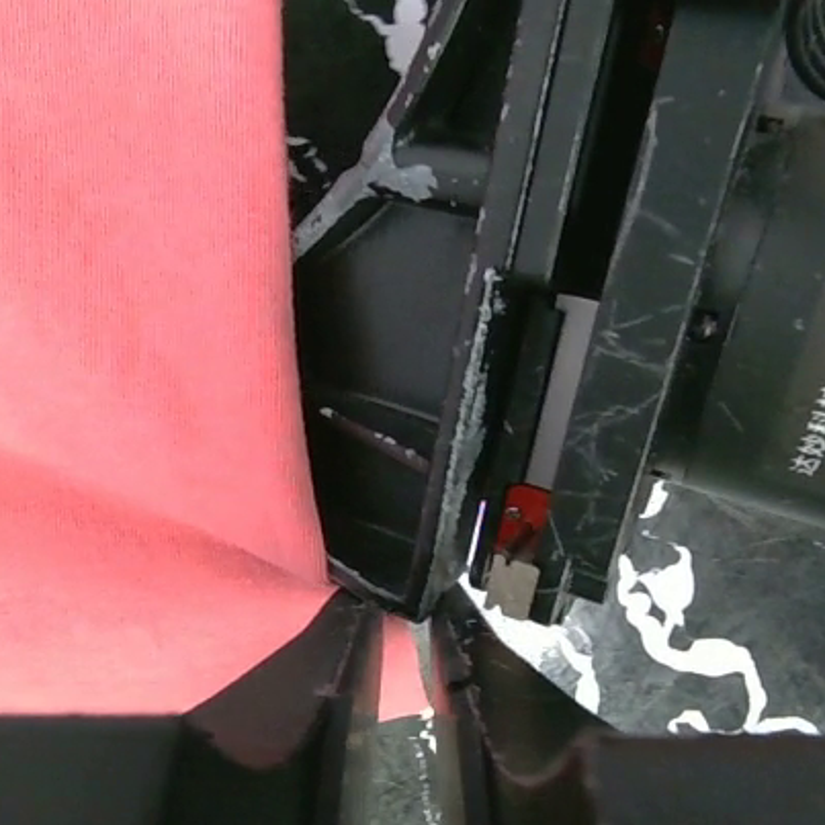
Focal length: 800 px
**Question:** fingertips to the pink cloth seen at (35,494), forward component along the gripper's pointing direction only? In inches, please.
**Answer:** ~0.5 inches

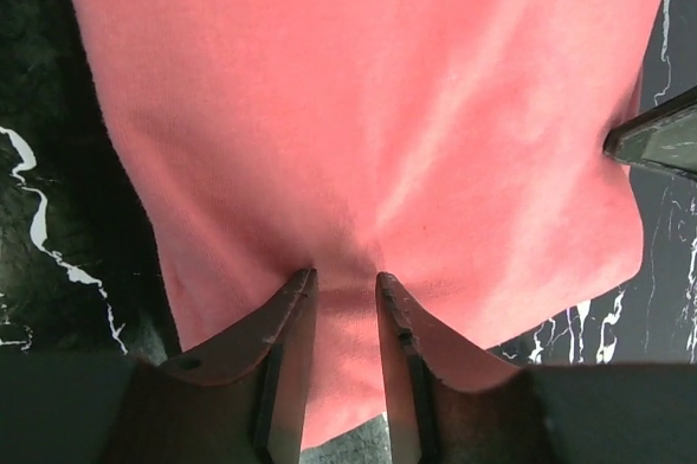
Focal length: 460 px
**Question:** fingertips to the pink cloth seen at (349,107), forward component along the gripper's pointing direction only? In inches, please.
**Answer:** ~1.7 inches

